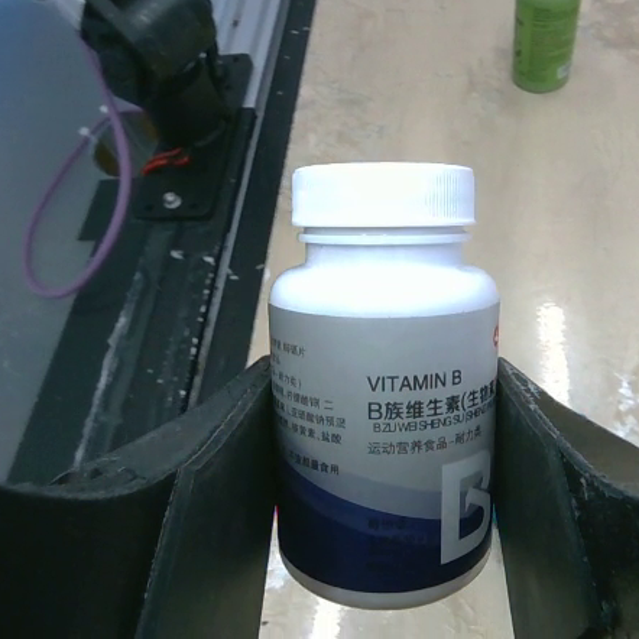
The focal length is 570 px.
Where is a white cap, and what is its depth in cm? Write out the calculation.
Location: (359, 194)
Edge pixels: (292, 196), (473, 193)
Size in the image = √((473 - 292)² + (196 - 193)²) = 181 px
Physical size ≈ 3.5 cm
Depth = focal length × physical size / size in the image = 570 × 3.5 / 181 = 11.0 cm
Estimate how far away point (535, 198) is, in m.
0.435
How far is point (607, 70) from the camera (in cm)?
49.1
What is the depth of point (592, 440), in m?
0.092
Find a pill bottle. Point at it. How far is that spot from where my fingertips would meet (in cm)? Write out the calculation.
Where the fingertips would meet: pixel (386, 369), depth ≈ 14.9 cm
Pill bottle: pixel (385, 324), depth ≈ 10.1 cm
Ahead = object depth - fingertip depth = 10.1 - 14.9 = -4.8 cm
Right of the fingertips ≈ 0.0 cm
Down from the fingertips ≈ -1.4 cm
Straight-line distance = √(ahead² + right² + down²) = √((-4.8)² + 0.0² + (-1.4)²) = 5.0 cm
